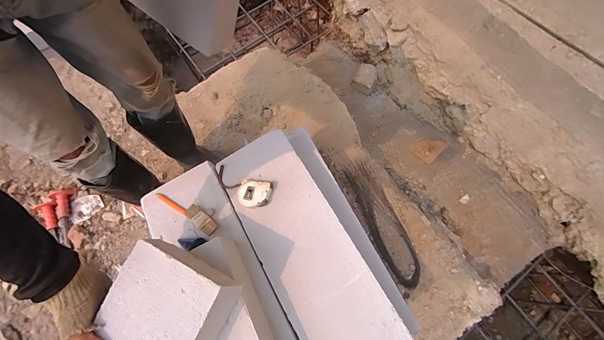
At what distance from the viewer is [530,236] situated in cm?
117.6

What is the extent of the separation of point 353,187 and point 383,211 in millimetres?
123

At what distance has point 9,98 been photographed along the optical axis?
46.9 centimetres

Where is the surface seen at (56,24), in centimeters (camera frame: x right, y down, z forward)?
(-43.8, -25.9, 49.8)

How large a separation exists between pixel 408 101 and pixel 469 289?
0.864 m

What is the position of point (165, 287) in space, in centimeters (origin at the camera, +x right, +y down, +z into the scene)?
(-21.4, 18.4, 43.7)

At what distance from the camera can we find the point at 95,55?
0.563 m

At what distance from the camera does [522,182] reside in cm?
115.7

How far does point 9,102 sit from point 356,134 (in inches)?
35.38

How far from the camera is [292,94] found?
3.588ft

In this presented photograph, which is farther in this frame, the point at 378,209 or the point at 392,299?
the point at 378,209

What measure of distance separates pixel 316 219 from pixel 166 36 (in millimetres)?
1759

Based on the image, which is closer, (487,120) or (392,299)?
(392,299)

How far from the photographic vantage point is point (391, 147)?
131.5 centimetres

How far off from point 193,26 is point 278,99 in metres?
0.497

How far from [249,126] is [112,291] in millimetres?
758

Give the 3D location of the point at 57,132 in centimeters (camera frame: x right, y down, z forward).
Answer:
(-47.2, -7.3, 53.7)

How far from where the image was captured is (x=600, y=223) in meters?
1.014

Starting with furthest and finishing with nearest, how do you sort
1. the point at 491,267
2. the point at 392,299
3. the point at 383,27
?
the point at 383,27 > the point at 491,267 > the point at 392,299

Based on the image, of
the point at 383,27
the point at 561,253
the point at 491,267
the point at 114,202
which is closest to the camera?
the point at 114,202

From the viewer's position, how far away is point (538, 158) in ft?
3.425

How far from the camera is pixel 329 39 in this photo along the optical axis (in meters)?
1.536

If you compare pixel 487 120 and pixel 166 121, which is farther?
pixel 487 120
